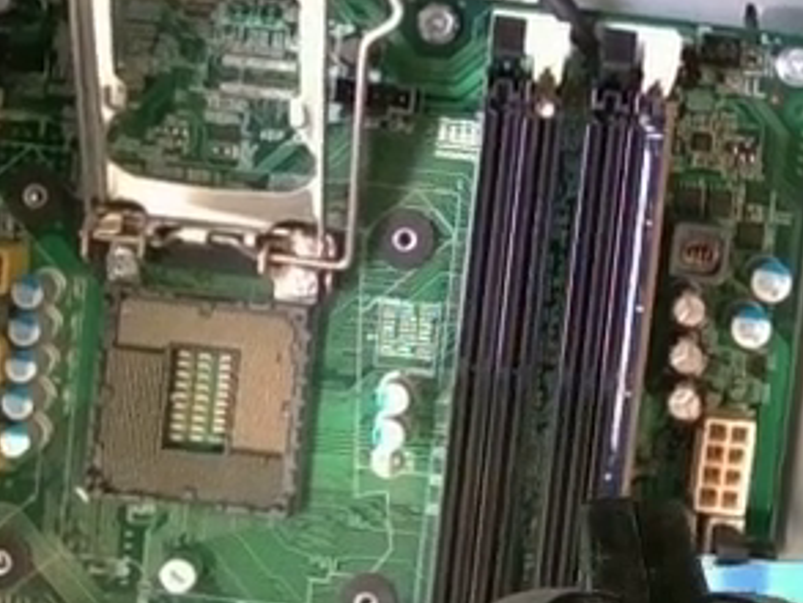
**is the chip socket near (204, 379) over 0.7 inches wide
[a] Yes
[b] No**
a

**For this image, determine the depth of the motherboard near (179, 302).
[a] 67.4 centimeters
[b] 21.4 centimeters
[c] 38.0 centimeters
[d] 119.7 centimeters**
b

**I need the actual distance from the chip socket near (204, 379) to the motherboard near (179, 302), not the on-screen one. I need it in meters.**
0.016 meters.

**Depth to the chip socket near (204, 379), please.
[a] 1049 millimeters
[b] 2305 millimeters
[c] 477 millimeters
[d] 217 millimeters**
d

